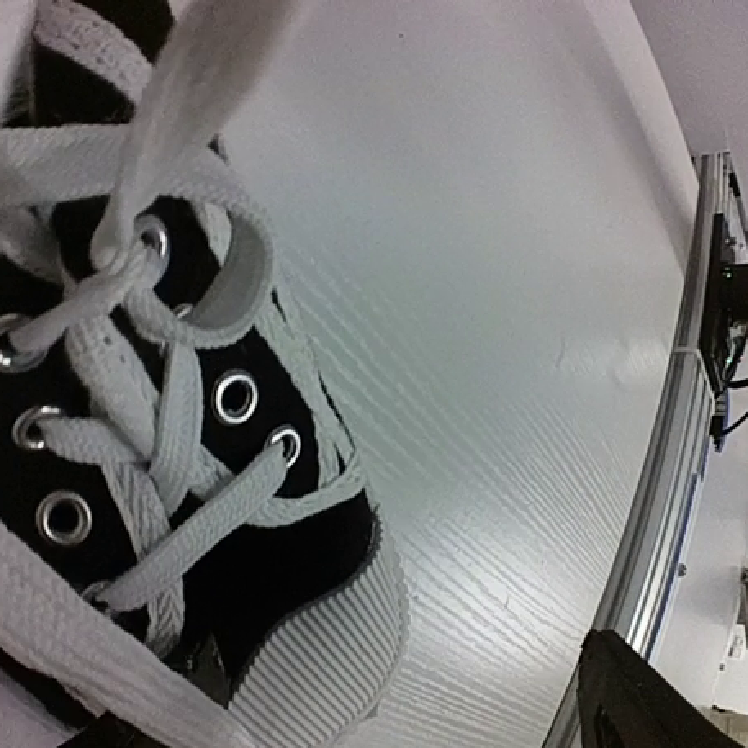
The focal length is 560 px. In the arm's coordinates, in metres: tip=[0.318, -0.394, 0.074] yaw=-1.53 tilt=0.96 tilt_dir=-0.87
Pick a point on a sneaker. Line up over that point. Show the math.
Sneaker: at (133, 491)
Going straight down, the gripper lands at: (320, 639)
Error right in the image: about -0.044 m
Error up in the image: about 0.035 m
Image right, in the arm's axes = (cos(yaw), sin(yaw)) = (cos(-1.53), sin(-1.53)) = (0.041, -0.999)
Image up, in the arm's axes = (-sin(yaw), cos(yaw)) = (0.999, 0.041)
Move = error right * image right + error up * image up = -0.044 * (0.041, -0.999) + 0.035 * (0.999, 0.041) = (0.033, 0.045) m
Goal = tip + move = (0.318, -0.394) + (0.033, 0.045) = (0.351, -0.349) m
Distance to move = sqrt(0.033^2 + 0.045^2) = 0.056 m
Lined up before moving (within 0.02 m)? 0.056 >= 0.02, so no
